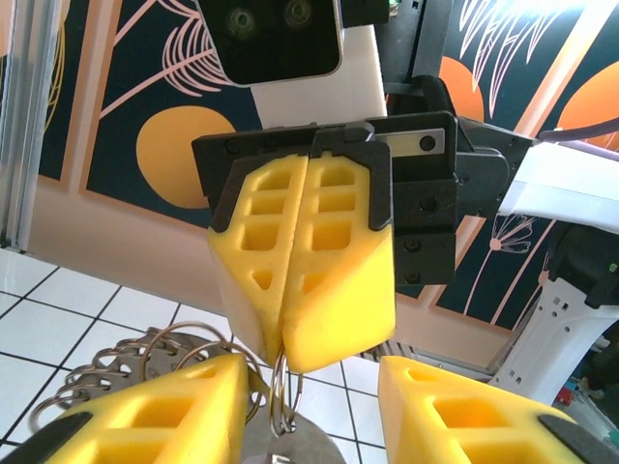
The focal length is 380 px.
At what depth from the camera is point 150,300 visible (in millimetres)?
634

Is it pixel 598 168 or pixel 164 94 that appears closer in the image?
pixel 598 168

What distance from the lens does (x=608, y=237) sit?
36.7cm

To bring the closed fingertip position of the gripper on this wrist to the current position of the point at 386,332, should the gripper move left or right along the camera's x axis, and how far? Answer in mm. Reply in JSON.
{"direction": "right", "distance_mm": 20}

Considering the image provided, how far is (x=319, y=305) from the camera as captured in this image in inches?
3.35

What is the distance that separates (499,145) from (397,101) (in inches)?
2.99

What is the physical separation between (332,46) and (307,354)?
9.6 cm

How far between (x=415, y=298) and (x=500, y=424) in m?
0.752

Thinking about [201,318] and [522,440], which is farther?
[201,318]

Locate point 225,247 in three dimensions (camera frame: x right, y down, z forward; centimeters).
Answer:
(-2.2, 0.4, 10.2)

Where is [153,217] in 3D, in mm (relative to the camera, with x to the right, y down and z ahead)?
(-277, -29, 684)

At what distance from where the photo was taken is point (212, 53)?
589 millimetres

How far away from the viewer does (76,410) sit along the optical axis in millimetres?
66

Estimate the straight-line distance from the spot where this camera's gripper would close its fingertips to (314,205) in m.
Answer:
0.045

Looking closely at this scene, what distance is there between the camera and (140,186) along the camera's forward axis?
0.662 metres

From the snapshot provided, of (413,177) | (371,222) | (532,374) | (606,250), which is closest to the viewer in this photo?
(371,222)

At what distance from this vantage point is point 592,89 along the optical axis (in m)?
0.646

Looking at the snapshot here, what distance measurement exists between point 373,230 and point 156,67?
611 mm

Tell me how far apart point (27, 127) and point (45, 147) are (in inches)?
1.61

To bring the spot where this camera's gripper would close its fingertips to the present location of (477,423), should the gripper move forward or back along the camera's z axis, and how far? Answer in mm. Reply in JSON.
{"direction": "back", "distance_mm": 22}

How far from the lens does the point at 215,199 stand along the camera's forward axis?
0.157 meters

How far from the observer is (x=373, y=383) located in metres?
0.670

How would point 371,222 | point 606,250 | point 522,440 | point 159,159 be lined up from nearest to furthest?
point 522,440 < point 371,222 < point 606,250 < point 159,159

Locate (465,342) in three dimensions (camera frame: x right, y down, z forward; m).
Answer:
(0.348, 0.239, 0.838)

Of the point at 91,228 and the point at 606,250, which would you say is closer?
the point at 606,250

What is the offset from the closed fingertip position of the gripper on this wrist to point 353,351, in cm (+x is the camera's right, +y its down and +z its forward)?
(1.0, -0.5, 0.2)

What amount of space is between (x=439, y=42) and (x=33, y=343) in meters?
0.550
